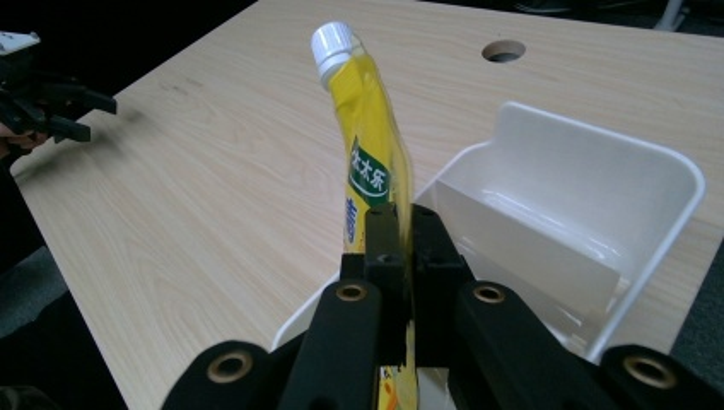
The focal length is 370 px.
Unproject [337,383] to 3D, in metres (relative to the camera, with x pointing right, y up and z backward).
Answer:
(-0.003, -0.024, -0.050)

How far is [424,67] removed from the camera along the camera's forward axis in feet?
1.525

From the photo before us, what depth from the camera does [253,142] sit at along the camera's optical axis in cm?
45.6

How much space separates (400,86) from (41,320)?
21.87 inches

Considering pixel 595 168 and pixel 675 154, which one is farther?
pixel 595 168

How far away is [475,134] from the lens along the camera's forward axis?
1.222 feet

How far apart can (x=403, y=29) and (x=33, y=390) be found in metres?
0.643

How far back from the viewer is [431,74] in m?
0.453

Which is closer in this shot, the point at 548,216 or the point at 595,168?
the point at 595,168

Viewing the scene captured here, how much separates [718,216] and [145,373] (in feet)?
1.475

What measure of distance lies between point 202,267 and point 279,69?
33.4 cm

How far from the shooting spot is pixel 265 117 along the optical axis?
48.4 centimetres

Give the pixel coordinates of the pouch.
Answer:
[367, 154]

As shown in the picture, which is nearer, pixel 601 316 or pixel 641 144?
pixel 641 144

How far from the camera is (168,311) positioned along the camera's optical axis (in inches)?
13.05

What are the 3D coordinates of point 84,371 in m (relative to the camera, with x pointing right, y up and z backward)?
(-0.318, -0.191, -0.422)

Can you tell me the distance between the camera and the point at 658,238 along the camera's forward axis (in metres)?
0.214

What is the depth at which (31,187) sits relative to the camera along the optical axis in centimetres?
52.8
